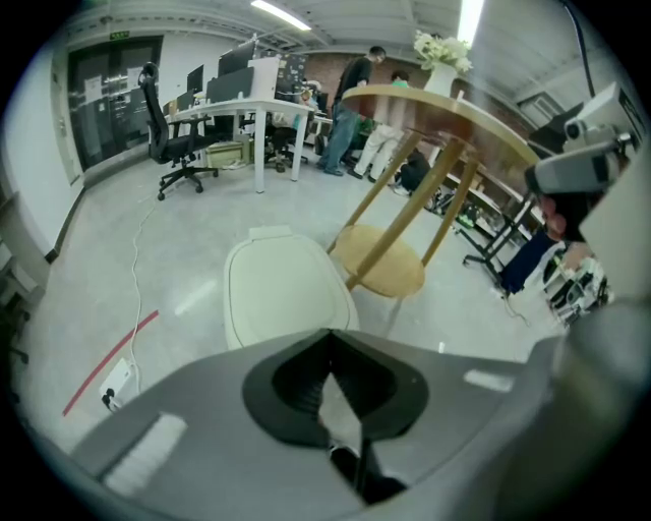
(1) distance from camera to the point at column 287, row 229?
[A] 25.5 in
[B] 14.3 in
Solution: B
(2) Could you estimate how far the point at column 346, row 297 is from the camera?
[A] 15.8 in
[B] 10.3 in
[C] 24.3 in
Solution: B
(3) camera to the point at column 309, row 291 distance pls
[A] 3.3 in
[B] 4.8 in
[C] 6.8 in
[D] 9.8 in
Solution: D
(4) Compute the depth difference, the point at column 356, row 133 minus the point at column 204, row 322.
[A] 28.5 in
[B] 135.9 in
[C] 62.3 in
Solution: C
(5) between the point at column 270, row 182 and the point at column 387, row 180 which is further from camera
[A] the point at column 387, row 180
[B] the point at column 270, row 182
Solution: B
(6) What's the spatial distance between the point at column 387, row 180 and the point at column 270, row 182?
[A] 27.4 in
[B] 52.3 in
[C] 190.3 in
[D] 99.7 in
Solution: B
